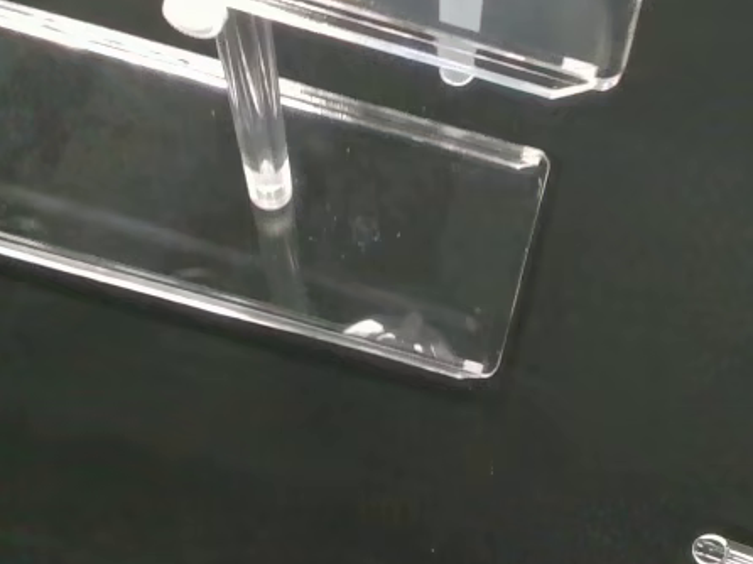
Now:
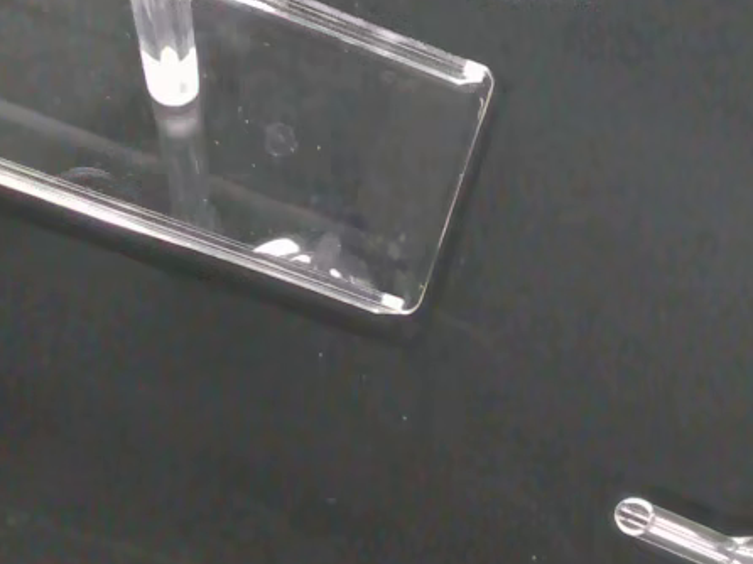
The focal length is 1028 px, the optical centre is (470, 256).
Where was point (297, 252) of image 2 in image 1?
[383, 331]
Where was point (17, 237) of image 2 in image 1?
[145, 333]
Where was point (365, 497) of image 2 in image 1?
[461, 545]
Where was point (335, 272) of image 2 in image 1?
[418, 346]
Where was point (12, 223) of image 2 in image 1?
[140, 322]
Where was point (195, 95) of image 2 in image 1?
[289, 198]
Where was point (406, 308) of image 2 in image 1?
[485, 372]
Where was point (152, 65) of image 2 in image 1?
[253, 176]
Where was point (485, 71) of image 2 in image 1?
[541, 155]
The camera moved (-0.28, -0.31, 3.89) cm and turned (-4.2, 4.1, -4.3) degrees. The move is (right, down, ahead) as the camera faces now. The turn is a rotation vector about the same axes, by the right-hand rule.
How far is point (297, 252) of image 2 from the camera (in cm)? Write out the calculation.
Same point in image 1: (383, 331)
Lens distortion: small
With the camera's turn undone = (383, 331) rotated by (4.2, -4.1, 4.3) degrees = (306, 246)
Parallax in x = 306 - 297 = 9 px, too small to triangulate
Depth by eye ≈ 33.9 cm
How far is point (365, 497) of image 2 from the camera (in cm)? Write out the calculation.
Same point in image 1: (461, 545)
Lens distortion: small
With the camera's turn undone = (461, 545) rotated by (4.2, -4.1, 4.3) degrees = (370, 462)
Parallax in y = 462 - 497 = -35 px
Pixels from centre = 462 - 256 = 206 px
Depth = (focal length × move down - pixels from centre × move ahead) / parallax = (1028 × (-0.31) - 206 × 3.89) / (-35) = (-318.68 - 801.34) / (-35) = -1120.02 / (-35) = 32.0 cm
